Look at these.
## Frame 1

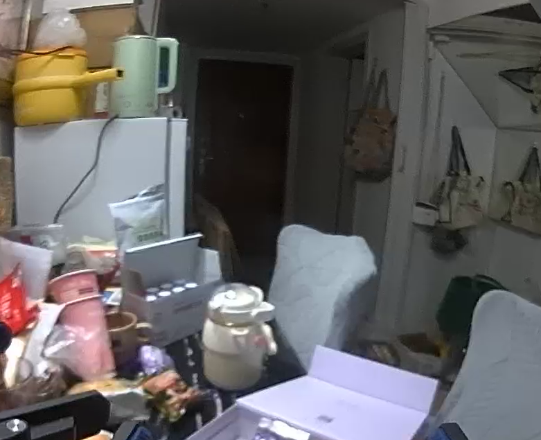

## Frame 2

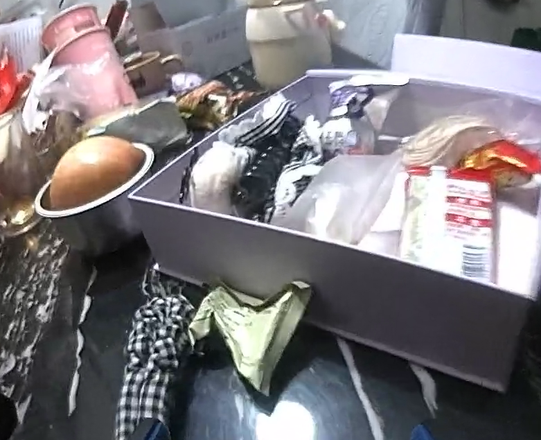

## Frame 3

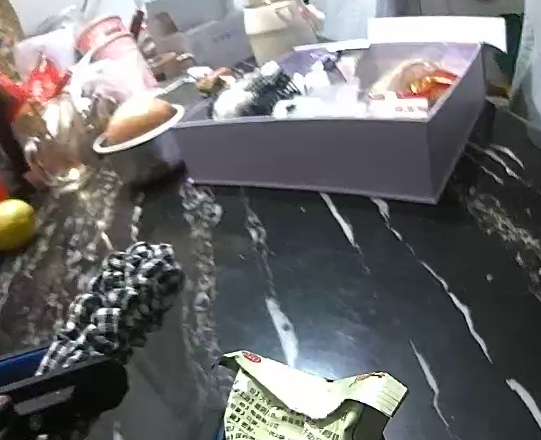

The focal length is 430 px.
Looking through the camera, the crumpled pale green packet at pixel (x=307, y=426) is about 0.09 m away.
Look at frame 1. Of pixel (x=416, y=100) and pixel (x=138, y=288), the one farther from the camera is pixel (x=416, y=100).
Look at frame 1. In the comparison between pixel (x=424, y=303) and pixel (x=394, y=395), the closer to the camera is pixel (x=394, y=395).
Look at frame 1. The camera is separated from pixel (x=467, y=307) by 1.99 m.
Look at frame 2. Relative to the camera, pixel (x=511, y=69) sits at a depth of 0.45 m.
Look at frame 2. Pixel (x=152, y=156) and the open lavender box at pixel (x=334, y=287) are 0.18 m apart.
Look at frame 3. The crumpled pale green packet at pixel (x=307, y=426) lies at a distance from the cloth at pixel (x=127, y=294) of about 0.08 m.
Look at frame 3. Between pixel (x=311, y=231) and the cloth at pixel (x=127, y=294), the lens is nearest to the cloth at pixel (x=127, y=294).
